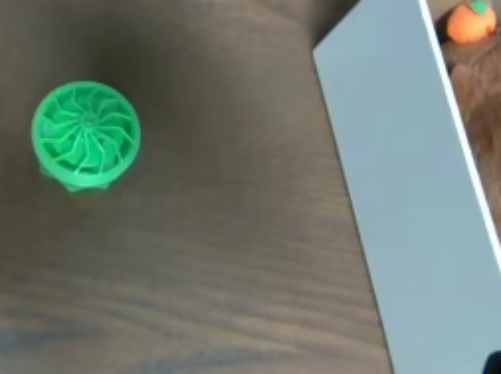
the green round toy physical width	5.1 centimeters.
